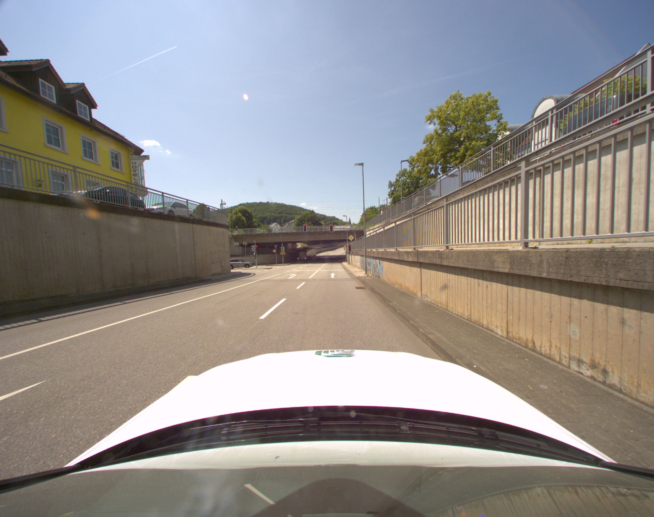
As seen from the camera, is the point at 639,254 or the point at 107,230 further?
the point at 107,230

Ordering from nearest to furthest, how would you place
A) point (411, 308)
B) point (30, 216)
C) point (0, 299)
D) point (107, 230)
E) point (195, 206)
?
point (411, 308) < point (0, 299) < point (30, 216) < point (107, 230) < point (195, 206)

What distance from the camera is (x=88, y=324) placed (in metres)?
5.87

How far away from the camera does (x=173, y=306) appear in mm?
7889

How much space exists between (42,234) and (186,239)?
8.19 meters

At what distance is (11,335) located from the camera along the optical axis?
198 inches

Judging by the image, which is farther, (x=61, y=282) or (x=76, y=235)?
(x=76, y=235)

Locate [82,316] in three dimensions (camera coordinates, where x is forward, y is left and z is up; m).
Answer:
(6.85, 6.98, -1.64)

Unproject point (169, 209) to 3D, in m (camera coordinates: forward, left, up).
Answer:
(15.16, 10.04, 2.88)

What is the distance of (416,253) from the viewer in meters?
7.58

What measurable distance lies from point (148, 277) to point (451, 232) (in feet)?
48.3

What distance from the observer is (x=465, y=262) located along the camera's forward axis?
481cm

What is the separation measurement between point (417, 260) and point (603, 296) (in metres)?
5.14

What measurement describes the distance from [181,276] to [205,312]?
10.9 m

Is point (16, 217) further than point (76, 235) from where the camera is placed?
No

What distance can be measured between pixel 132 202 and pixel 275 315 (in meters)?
11.0

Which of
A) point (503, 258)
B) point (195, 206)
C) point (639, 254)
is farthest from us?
point (195, 206)

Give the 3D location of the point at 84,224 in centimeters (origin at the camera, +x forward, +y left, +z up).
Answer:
(980, 989, 129)

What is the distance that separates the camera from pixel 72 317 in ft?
21.9

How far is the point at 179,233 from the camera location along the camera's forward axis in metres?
15.8

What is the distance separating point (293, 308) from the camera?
7.50 metres

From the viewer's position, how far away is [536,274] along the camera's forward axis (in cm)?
313

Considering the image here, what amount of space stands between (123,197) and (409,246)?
1344cm
